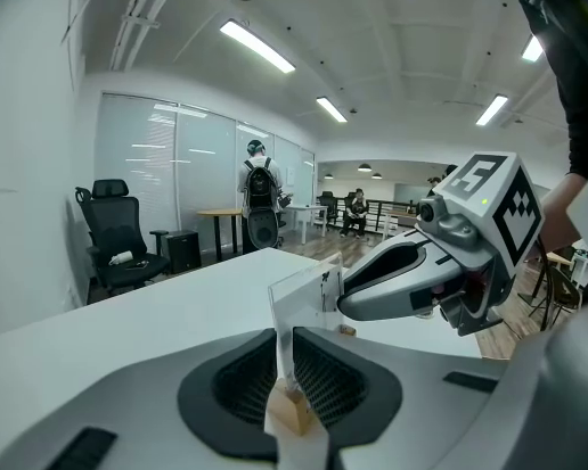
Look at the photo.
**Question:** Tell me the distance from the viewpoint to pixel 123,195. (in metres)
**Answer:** About 1.117 metres

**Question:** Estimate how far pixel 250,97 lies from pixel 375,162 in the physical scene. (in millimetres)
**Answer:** About 3666 millimetres

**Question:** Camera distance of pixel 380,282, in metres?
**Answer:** About 0.115 metres

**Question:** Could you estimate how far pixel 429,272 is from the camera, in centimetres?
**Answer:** About 10.0 centimetres

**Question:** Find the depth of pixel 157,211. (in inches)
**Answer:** About 73.3 inches

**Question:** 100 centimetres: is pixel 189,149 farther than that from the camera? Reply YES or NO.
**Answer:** YES

